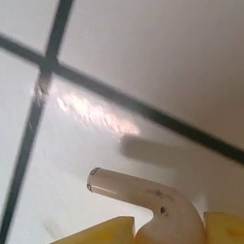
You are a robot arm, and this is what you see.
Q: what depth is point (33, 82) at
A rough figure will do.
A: 11 cm
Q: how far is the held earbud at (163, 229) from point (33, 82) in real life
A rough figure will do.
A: 5 cm
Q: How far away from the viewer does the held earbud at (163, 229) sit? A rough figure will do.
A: 9 cm
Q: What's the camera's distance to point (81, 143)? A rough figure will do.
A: 11 cm
